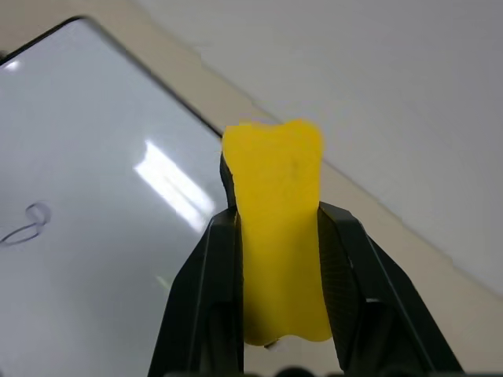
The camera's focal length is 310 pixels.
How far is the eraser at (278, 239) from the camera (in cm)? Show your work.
True span: about 6.4 cm
Endpoints: (271, 125), (284, 335)
Span in the image = sqrt((284 - 271)^2 + (335 - 125)^2) = 210 px
Distance from the camera = focal length * true span / span in the image = 310 * 6.4 / 210 = 9.4 cm
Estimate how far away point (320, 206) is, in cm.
9.4
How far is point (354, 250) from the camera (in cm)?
7.0
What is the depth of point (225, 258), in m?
0.069
